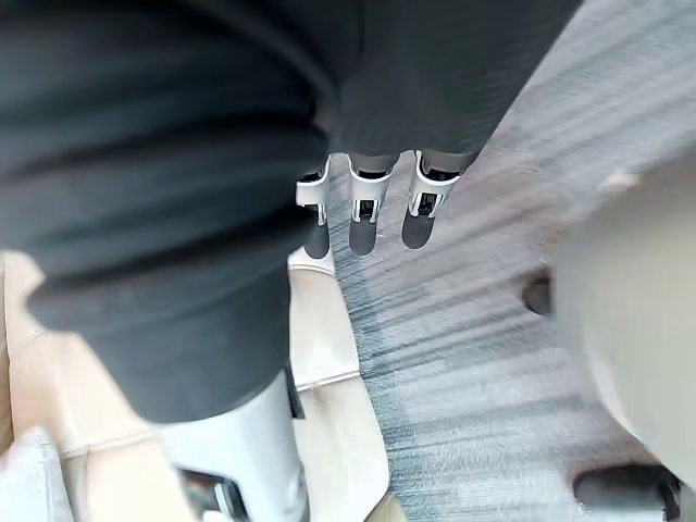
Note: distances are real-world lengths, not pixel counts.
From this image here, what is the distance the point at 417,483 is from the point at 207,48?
0.74 meters

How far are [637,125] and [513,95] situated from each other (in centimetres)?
58.8

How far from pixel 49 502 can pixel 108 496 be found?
0.316 feet

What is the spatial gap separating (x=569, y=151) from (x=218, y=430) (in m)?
0.63

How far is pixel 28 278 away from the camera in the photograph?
0.52 meters

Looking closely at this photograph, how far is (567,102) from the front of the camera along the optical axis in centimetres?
51.7

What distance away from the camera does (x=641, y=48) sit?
47.3 centimetres

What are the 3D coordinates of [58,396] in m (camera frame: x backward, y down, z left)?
(-0.460, 0.170, 0.396)

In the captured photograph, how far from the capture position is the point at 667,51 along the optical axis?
45.7 centimetres

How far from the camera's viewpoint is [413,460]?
0.63 metres

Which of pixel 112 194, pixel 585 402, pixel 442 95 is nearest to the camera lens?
pixel 112 194

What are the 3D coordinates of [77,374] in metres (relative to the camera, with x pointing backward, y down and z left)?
(-0.433, 0.131, 0.346)

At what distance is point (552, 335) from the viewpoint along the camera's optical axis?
0.52m

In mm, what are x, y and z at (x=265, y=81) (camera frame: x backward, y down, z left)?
(-48, -28, 11)

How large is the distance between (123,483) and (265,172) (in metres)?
0.48

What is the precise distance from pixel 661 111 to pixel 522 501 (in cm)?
63.6

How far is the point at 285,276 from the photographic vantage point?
7.0 centimetres

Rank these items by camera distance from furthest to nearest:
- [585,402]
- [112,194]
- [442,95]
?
[585,402], [442,95], [112,194]

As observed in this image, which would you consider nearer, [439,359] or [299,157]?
[299,157]

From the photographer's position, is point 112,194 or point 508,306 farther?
point 508,306

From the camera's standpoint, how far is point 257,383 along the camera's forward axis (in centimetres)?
6.8

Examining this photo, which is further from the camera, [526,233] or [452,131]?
[526,233]

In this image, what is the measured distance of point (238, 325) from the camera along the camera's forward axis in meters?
0.06
